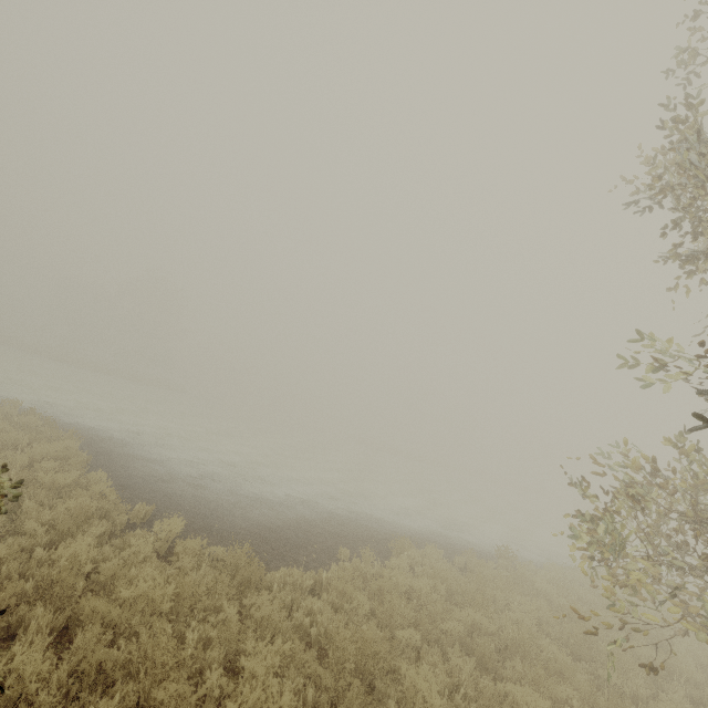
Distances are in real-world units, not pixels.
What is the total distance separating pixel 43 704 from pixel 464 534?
1649cm

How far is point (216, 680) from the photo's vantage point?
4227 millimetres

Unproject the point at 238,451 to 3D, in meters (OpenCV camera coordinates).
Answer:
(-6.90, 5.85, 21.14)

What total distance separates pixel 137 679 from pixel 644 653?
34.2 feet

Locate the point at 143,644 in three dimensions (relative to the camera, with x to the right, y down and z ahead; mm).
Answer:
(-2353, 3243, 3953)

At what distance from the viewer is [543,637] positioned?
298 inches

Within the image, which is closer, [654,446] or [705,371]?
[705,371]

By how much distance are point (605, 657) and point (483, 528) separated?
13.5 meters

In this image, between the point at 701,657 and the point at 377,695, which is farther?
the point at 701,657

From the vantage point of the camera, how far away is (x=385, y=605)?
648cm

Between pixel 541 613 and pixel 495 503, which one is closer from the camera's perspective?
pixel 541 613

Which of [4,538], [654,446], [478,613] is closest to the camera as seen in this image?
[4,538]

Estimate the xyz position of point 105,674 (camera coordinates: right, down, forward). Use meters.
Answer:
(-2.75, 3.55, 3.92)

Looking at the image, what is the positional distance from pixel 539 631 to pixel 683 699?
8.43ft

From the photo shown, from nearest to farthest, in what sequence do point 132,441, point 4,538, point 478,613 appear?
point 4,538, point 478,613, point 132,441

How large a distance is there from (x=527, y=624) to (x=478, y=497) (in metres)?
30.3

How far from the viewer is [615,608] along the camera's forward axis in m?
5.21

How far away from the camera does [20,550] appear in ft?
18.6

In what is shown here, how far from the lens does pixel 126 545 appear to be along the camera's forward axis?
646 centimetres
